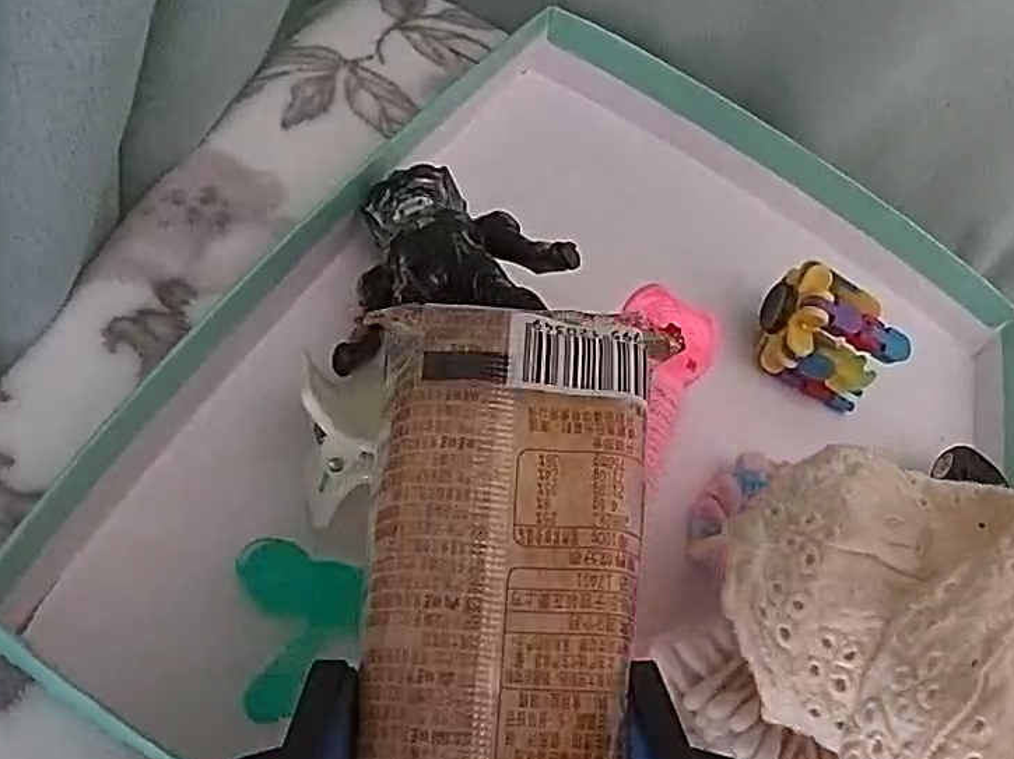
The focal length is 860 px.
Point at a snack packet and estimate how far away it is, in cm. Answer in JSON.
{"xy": [507, 505], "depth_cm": 11.7}
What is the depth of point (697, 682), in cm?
17.8
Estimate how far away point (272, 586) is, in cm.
17.6
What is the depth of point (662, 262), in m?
0.28
